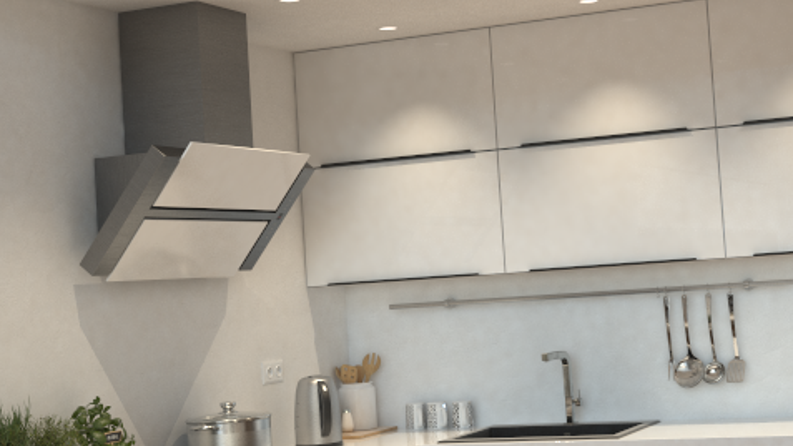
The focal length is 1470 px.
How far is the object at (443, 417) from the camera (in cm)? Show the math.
Edges: (405, 416), (473, 416)
Real size ~ 27.6 cm
Size in the image = 473 - 405 = 68 px
Distance from the camera = focal length * real size / size in the image = 1470 * 27.6 / 68 = 596.6 cm
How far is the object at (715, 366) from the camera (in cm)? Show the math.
Edges: (706, 291), (706, 382)
Real size ~ 34.4 cm
Size in the image = 382 - 291 = 91 px
Distance from the camera = focal length * real size / size in the image = 1470 * 34.4 / 91 = 555.7 cm
